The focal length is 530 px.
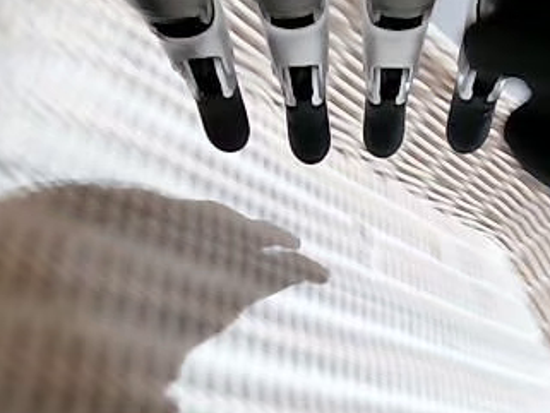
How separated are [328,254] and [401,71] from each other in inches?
3.35

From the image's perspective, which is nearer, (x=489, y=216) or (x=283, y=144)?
(x=283, y=144)

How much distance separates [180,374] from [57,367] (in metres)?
0.031

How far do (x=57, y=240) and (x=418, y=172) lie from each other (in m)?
0.190

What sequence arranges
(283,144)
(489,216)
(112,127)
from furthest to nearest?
(489,216) > (283,144) > (112,127)

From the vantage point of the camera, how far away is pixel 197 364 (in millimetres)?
145

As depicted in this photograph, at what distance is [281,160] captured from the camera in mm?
223

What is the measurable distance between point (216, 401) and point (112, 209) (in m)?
0.062

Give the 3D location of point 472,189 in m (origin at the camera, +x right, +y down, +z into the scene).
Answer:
(0.109, -0.009, 0.294)

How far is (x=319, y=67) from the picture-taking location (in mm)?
134

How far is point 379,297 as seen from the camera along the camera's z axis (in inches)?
8.37

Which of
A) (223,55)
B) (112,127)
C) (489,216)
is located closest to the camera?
(223,55)

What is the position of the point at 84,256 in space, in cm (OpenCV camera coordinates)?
(-5.0, 1.3, 14.5)

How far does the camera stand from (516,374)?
0.244 meters

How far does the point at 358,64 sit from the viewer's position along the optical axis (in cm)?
24.1

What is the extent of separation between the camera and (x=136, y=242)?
157 millimetres

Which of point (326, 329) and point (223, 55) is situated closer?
point (223, 55)

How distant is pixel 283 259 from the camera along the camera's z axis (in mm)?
191

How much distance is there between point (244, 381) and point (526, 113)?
0.115 meters

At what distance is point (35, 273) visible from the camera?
0.134 metres

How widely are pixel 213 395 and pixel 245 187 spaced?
0.082m

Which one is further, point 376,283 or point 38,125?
point 376,283

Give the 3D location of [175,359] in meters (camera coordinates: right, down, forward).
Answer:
(-0.027, 0.041, 0.142)
